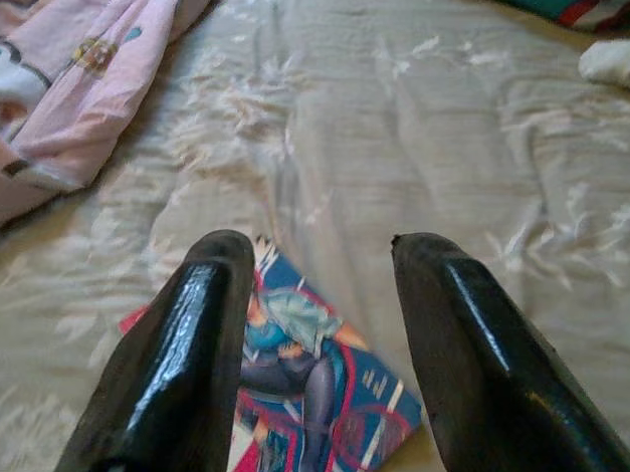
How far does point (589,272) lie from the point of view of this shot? About 378 millimetres
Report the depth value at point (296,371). About 301 millimetres
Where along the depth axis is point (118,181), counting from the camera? About 437 millimetres
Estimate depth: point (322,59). About 602 millimetres
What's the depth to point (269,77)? About 568 millimetres
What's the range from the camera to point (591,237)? About 405 millimetres
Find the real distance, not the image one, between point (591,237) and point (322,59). About 429 millimetres
